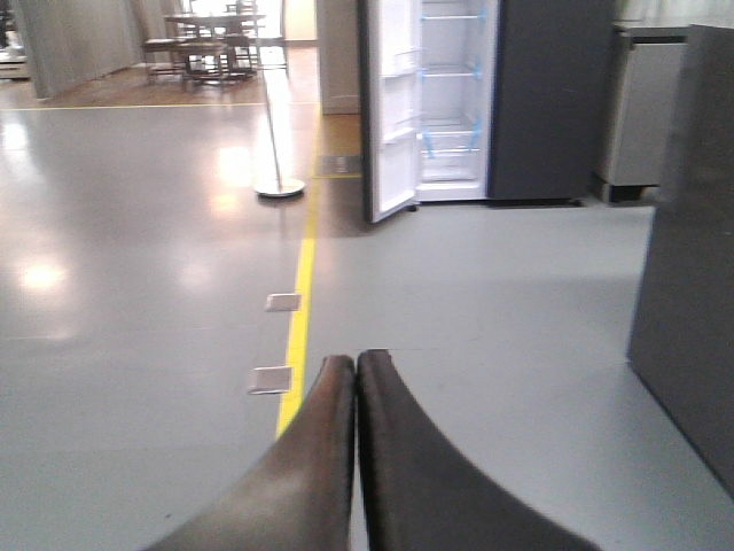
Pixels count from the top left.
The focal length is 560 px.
If you measured straight from the point at column 335, row 187 to the point at column 604, row 37 with a ruler, what would you get? Answer in a sentence.
Answer:
Taking depth into account, the point at column 335, row 187 and the point at column 604, row 37 are 4.8 feet apart.
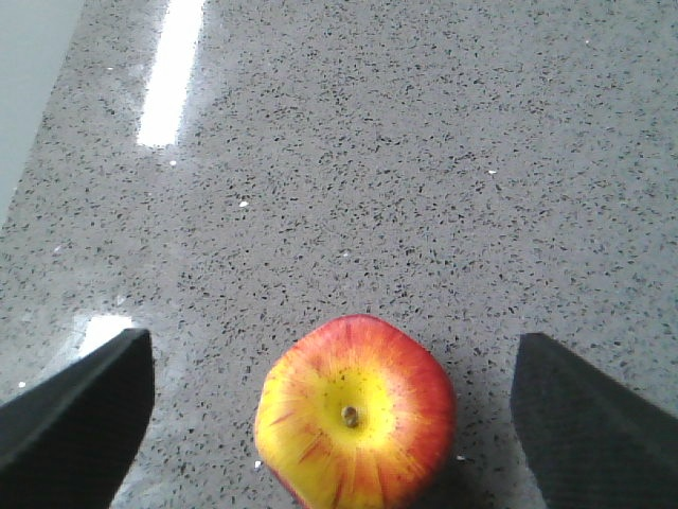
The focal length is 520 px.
If you measured straight from the point at column 212, row 193 to the point at column 513, row 453 with a ruler, what would you get? Answer in a sentence.
Answer:
Taking depth into account, the point at column 212, row 193 and the point at column 513, row 453 are 0.6 feet apart.
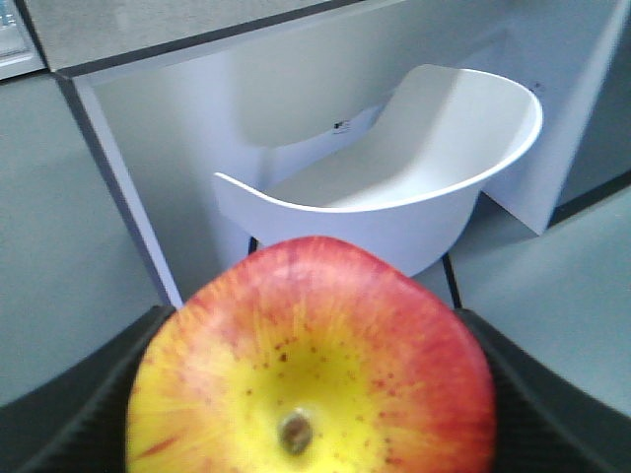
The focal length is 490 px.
If you measured straight from the point at column 82, row 257 to the point at column 284, row 136 with a ruler, what would you get? Answer in a sentence.
Answer:
Taking depth into account, the point at column 82, row 257 and the point at column 284, row 136 are 3.1 feet apart.
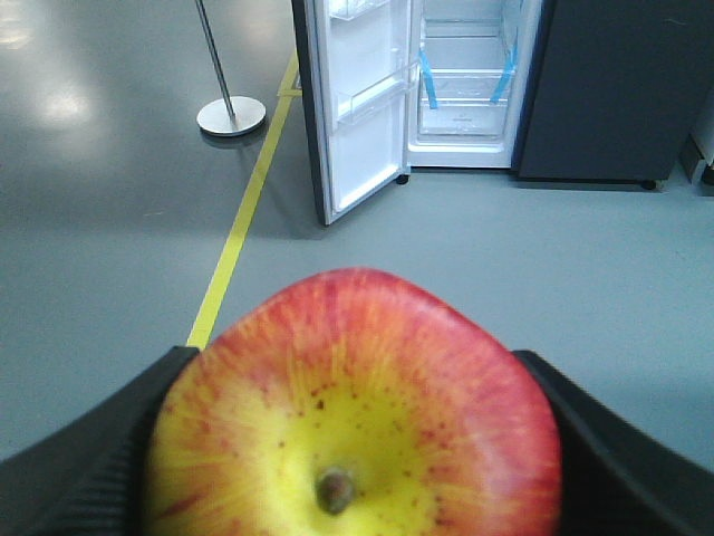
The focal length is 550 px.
If you measured straight from the point at column 173, row 246 to the point at column 627, row 463 with a ruler, what would you get? Answer in a sentence.
Answer:
Taking depth into account, the point at column 173, row 246 and the point at column 627, row 463 are 5.8 feet apart.
